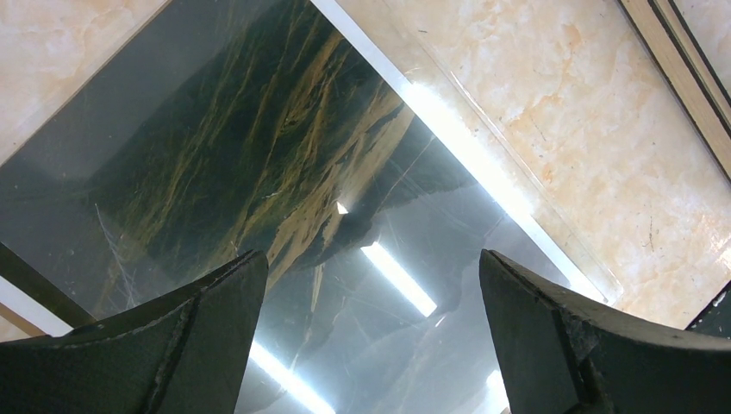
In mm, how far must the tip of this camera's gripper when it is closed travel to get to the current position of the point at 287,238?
136

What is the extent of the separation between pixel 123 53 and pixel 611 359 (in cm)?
30.0

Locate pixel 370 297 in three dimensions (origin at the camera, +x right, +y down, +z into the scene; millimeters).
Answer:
(-1, 69, 285)

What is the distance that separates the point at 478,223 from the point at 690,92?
228mm

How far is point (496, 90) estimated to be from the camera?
0.961 feet

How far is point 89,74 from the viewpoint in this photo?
242 millimetres

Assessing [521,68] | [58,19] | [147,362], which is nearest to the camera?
[147,362]

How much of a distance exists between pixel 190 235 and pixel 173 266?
0.084ft

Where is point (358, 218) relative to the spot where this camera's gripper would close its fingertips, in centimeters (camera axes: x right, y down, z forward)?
(-1.0, -1.1, 12.9)

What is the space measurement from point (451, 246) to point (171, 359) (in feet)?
0.787

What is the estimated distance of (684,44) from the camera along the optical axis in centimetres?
31.8

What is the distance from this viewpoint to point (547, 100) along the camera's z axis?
0.988 ft

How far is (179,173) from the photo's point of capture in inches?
10.01

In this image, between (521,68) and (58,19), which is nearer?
(58,19)

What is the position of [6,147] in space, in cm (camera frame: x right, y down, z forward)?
(-23.5, -3.9, 23.7)

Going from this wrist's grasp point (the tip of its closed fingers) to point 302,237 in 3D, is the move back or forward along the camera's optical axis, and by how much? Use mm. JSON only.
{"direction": "forward", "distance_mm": 123}

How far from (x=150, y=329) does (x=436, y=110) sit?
251 millimetres

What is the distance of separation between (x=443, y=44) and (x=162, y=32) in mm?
197

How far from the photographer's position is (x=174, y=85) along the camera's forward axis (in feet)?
0.816

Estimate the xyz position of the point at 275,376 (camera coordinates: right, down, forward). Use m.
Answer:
(-0.072, 0.127, 0.278)

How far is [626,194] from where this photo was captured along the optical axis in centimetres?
32.1

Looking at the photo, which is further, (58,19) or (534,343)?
(58,19)

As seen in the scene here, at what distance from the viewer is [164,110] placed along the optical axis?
0.249 m

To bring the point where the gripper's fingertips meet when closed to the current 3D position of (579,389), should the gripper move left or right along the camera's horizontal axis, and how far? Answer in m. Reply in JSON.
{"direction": "right", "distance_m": 0.043}

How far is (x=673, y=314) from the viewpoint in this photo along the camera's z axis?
34.1 centimetres

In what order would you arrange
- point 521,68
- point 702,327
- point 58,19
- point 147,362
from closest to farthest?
point 147,362, point 58,19, point 521,68, point 702,327

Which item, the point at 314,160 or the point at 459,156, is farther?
the point at 459,156
